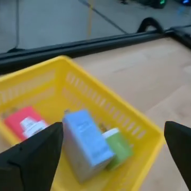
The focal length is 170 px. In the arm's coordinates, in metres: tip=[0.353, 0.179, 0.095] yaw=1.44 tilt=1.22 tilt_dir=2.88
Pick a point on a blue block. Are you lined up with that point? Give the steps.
Blue block: pixel (86, 140)
Where the gripper would land, going straight down: (86, 169)
Gap right in the image ≈ -0.005 m
Gap up in the image ≈ 0.023 m
Image right, in the arm's axes = (cos(yaw), sin(yaw)) = (cos(1.44), sin(1.44)) = (0.130, 0.991)
Image up, in the arm's axes = (-sin(yaw), cos(yaw)) = (-0.991, 0.130)
Move = gap right × image right + gap up × image up = -0.005 × (0.130, 0.991) + 0.023 × (-0.991, 0.130) = (-0.023, -0.002) m
Target = tip + move = (0.353, 0.179) + (-0.023, -0.002) = (0.330, 0.177) m
Length of the move = √((-0.023)² + (-0.002)²) = 0.023 m
Lined up (within 0.02 m)? 0.023 ≥ 0.02, so no
